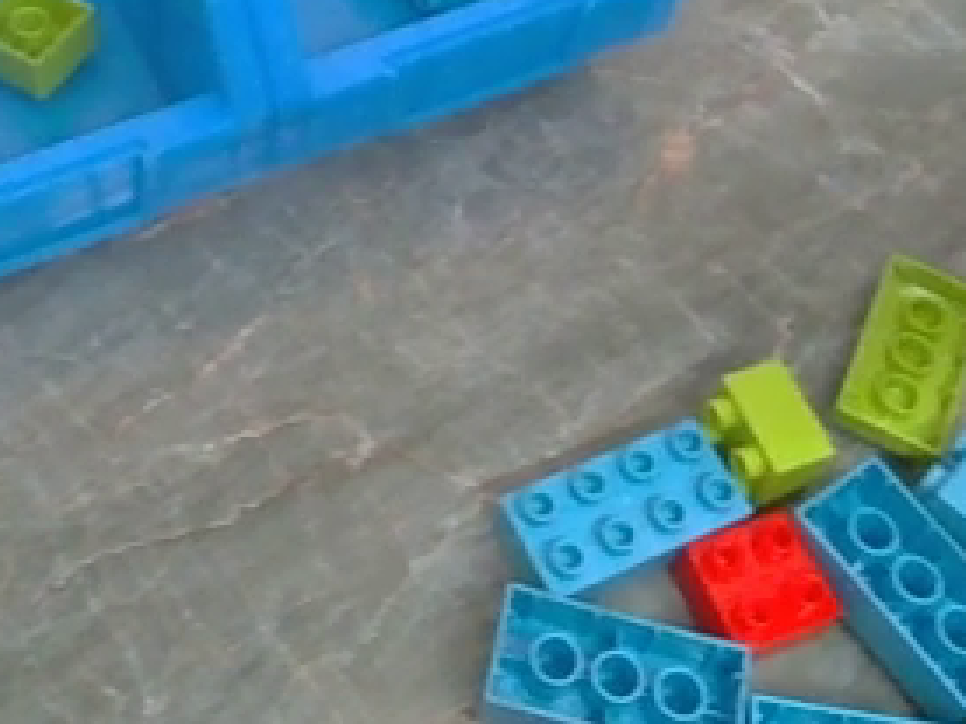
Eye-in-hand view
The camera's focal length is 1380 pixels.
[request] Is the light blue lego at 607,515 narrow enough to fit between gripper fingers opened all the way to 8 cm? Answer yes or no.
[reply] Yes
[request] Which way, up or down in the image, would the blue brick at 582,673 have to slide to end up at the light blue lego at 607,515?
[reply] Up
